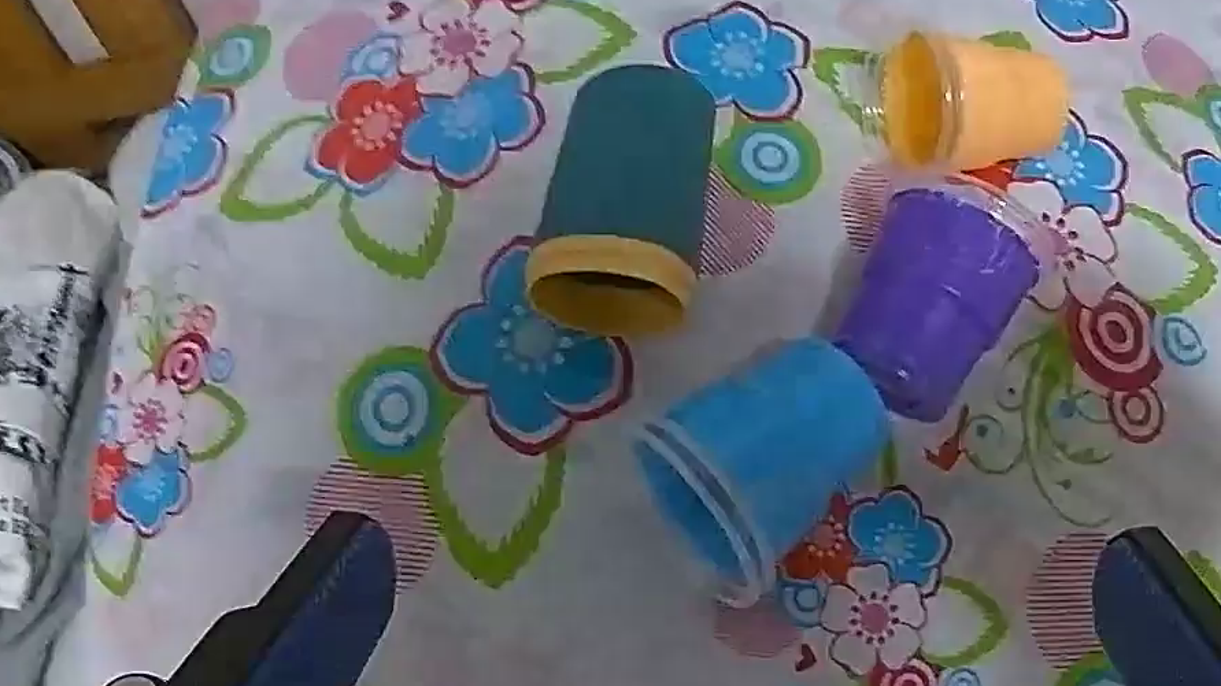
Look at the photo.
Prompt: Going by the photo, to move the blue cup @ column 742, row 463 to where the purple cup @ column 947, row 271 is, would you go right or left?
Response: Right.

Prompt: Looking at the picture, would you say the blue cup @ column 742, row 463 is left or right of the orange cup @ column 962, row 106?
Response: Left.

Prompt: Which direction in the image, down or up, should the purple cup @ column 947, row 271 be moved toward the orange cup @ column 962, row 106?
Response: Up.

Prompt: So the gripper opens to 14 centimetres. Is the blue cup @ column 742, row 463 too wide for it?
Response: No.

Prompt: Does the purple cup @ column 947, row 271 have a width below 10 centimetres?
Response: Yes.

